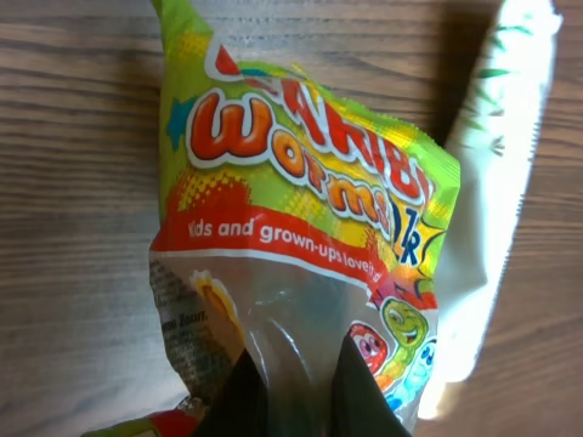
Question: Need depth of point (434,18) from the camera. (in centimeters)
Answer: 18.8 cm

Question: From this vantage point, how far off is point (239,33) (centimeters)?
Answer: 16.6 cm

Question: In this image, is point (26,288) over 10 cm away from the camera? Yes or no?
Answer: yes

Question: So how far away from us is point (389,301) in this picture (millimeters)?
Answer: 125 mm

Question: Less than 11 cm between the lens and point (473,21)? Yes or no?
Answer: no

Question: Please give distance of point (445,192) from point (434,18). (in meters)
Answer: 0.090 m

